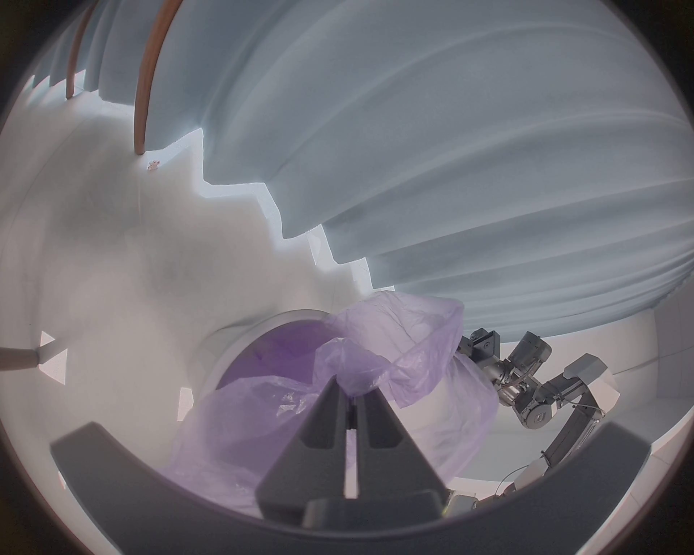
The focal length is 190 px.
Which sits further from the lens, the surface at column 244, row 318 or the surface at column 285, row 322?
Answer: the surface at column 244, row 318
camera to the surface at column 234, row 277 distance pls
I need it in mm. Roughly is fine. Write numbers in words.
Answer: three hundred fifty-four millimetres
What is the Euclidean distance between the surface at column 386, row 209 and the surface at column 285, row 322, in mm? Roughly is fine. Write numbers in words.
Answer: three hundred forty-two millimetres
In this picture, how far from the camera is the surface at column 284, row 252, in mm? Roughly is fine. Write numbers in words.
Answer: four hundred sixty-three millimetres
